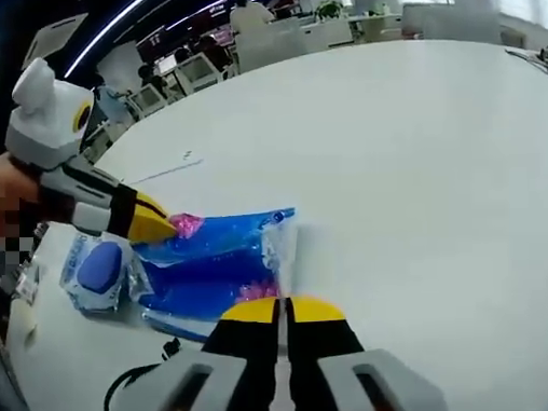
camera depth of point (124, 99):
266.6 cm
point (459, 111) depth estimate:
21.1 cm
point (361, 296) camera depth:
12.8 cm
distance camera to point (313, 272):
15.3 cm
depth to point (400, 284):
12.3 cm
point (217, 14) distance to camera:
219.0 cm
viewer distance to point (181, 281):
15.2 cm
